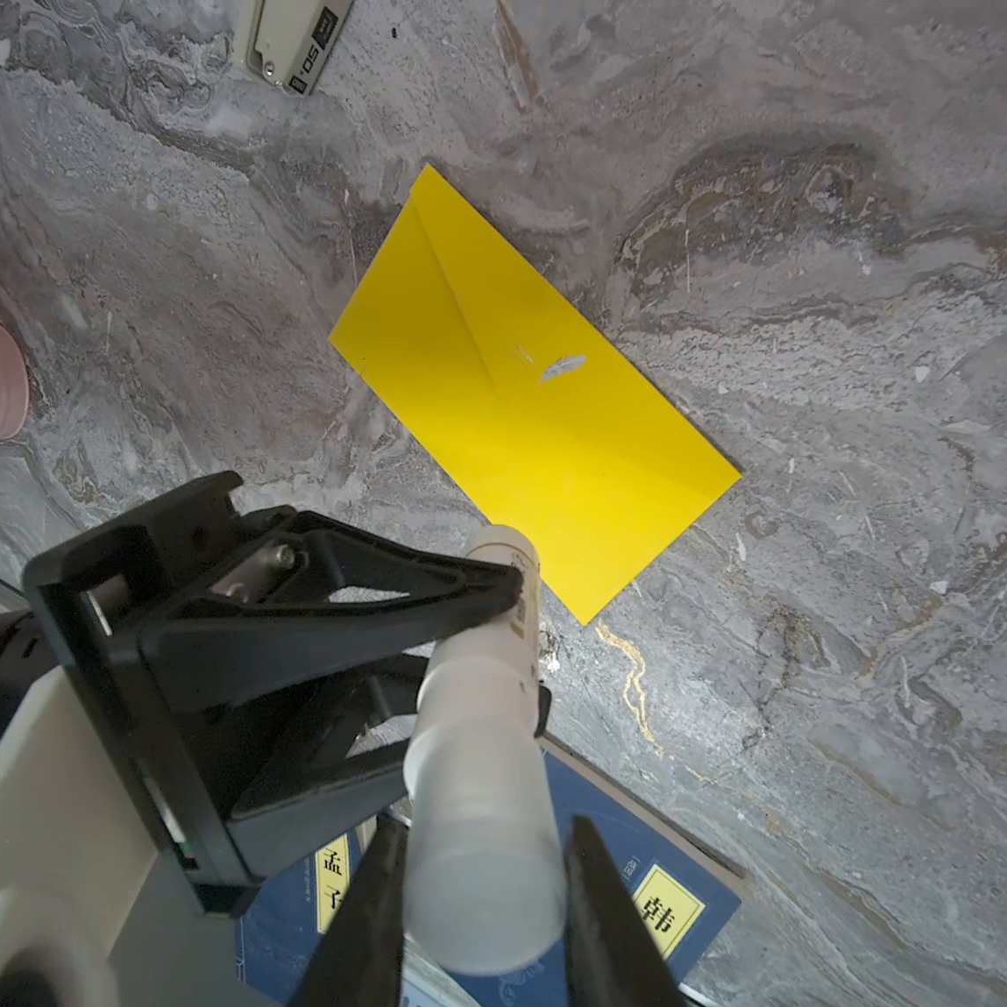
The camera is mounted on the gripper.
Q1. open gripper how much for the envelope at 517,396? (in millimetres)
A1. Somewhere near 108 millimeters.

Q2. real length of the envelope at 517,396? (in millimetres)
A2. I'd say 219 millimeters.

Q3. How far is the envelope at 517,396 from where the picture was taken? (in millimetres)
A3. The envelope at 517,396 sits about 315 millimeters away.

